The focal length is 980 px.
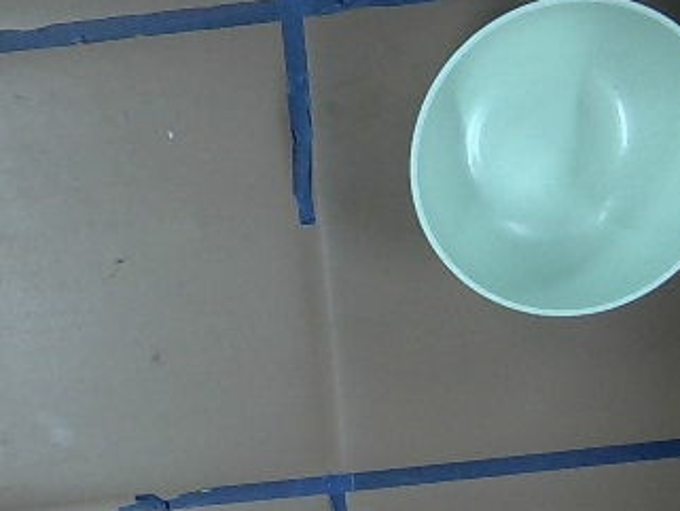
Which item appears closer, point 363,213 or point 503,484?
point 363,213

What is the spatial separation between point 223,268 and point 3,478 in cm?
15.8

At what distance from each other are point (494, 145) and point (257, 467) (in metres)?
0.199

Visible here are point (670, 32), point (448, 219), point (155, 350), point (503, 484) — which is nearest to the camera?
point (670, 32)

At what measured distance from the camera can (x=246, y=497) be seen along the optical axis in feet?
1.647

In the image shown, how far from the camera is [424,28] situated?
1.450 feet

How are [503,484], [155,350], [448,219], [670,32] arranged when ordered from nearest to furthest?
[670,32] < [448,219] < [155,350] < [503,484]

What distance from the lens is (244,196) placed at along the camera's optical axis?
458 mm

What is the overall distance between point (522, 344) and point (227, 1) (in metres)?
0.218

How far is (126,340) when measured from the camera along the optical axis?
0.474 meters

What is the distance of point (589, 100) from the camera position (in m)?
0.450

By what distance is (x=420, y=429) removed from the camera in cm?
49.8

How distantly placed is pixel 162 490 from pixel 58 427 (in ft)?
0.202

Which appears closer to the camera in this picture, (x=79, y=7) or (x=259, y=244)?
(x=79, y=7)

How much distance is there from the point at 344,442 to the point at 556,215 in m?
0.153

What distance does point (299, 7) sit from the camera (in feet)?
1.426

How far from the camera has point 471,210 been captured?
455 millimetres

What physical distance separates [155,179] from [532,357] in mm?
203

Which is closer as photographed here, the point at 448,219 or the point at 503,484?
the point at 448,219

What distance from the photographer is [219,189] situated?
45.6 centimetres

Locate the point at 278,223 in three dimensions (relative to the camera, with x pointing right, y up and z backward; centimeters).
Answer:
(-2.9, 1.5, -46.3)

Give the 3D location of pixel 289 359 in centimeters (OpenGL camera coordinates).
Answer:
(-2.5, -5.1, -48.2)

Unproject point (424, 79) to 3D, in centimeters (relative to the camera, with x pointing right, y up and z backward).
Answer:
(3.9, 8.1, -44.9)
